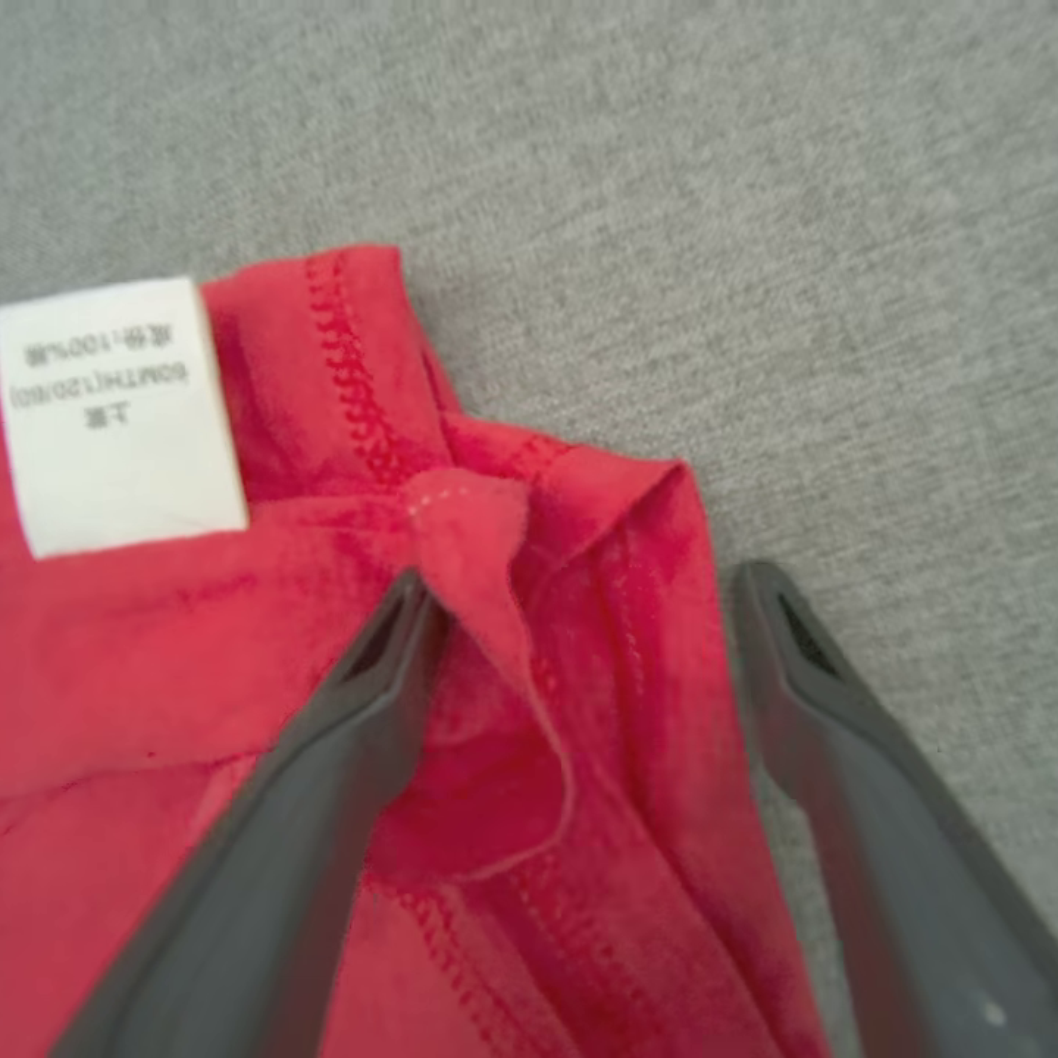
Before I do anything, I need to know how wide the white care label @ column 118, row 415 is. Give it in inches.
Around 1.1 in.
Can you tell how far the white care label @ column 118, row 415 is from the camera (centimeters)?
Around 9.4 cm.
